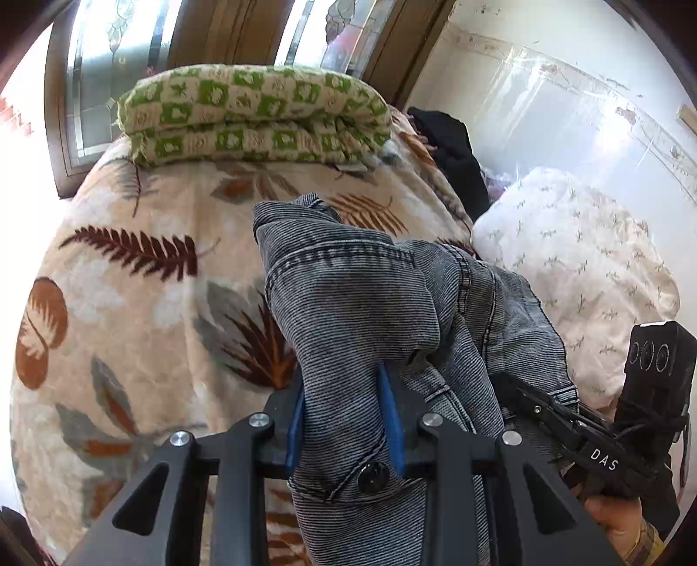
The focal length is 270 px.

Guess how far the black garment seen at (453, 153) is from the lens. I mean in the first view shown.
485 mm
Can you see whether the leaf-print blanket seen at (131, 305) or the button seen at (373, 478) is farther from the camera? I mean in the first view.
The leaf-print blanket
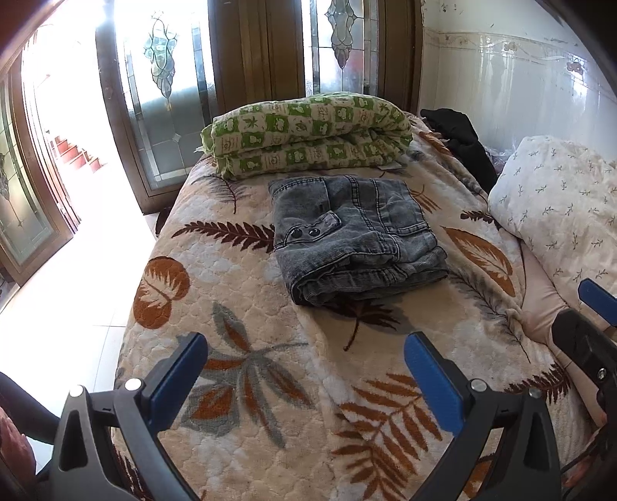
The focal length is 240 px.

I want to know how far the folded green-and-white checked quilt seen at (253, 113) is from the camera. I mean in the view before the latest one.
301 mm
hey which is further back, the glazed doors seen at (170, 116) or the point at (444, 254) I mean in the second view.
The glazed doors seen at (170, 116)
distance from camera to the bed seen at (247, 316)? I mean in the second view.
261 mm
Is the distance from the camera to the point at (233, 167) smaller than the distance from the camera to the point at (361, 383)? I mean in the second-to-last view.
No
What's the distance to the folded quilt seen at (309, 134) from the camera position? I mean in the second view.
422 mm
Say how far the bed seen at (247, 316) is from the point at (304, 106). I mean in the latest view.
393 mm
